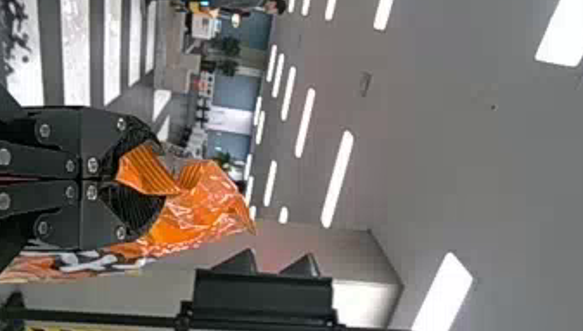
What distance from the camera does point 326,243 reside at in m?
3.17

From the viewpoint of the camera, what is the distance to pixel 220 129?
11922 millimetres

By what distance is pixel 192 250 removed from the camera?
275.5 centimetres

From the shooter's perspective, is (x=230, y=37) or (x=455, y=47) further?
(x=230, y=37)

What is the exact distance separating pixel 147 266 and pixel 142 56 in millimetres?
3539

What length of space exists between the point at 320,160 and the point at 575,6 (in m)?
3.85

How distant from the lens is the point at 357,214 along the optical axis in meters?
3.87

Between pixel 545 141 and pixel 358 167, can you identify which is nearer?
pixel 545 141

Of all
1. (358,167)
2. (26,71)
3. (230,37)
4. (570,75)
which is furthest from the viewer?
(230,37)

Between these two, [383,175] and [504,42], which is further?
[383,175]

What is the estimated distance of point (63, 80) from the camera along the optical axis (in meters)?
2.76

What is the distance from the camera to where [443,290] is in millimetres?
2352

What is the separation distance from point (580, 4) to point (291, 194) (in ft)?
18.07

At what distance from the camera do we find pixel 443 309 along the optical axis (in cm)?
232.5

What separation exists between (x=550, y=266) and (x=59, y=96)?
3196 millimetres

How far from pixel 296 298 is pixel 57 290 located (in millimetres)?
1706

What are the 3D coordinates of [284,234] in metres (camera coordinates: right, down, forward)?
(-0.061, 0.593, 3.188)

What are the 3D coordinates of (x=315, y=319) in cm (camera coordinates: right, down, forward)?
(12.4, 79.5, 190.5)

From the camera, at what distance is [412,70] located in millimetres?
3162

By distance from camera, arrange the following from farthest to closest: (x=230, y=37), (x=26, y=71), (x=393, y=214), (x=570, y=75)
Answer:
(x=230, y=37)
(x=393, y=214)
(x=26, y=71)
(x=570, y=75)

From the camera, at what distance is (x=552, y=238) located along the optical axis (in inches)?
66.07

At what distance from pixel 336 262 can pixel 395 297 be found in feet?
1.67

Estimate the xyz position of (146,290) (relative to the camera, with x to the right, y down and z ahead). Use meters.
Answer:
(-1.012, 0.869, 2.551)
